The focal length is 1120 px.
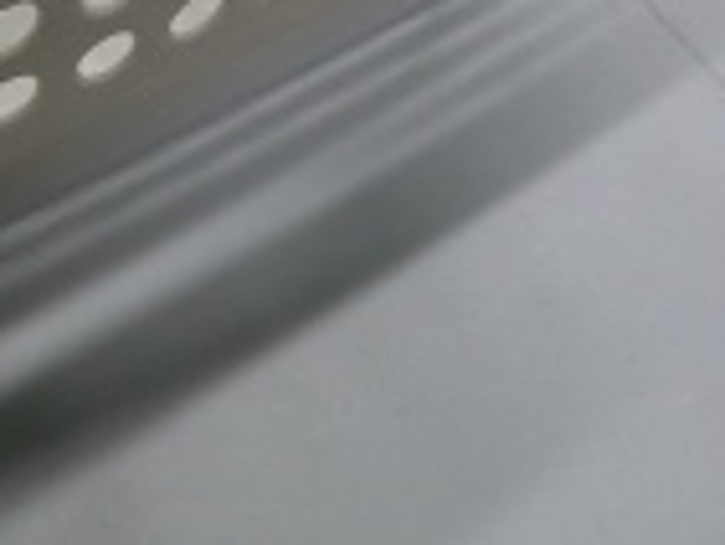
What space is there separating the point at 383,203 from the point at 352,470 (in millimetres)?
43

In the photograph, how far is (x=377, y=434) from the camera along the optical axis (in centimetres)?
15.8

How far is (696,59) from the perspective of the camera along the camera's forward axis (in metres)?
0.20

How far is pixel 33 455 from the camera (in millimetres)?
145

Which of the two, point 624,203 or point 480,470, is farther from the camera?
point 624,203

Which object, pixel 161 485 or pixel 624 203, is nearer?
pixel 161 485

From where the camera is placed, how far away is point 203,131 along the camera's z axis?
17.2 cm

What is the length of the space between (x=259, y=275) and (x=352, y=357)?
18 millimetres

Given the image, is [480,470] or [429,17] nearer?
[480,470]

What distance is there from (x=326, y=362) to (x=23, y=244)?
0.05 metres

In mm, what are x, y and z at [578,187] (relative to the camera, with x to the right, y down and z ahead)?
(33, -13, 184)

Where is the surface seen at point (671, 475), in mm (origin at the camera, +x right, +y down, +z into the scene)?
(43, 29, 166)

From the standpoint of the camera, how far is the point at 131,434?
0.15 metres

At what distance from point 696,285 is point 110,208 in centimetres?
9.1

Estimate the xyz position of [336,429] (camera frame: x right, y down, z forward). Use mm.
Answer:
(-4, 22, 156)

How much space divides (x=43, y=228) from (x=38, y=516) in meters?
0.04

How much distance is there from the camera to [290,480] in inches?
5.97

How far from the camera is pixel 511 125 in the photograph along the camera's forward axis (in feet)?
0.61

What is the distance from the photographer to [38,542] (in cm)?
14.0

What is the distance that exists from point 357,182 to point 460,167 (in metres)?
0.02

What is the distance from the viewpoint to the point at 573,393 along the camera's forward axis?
0.17 metres
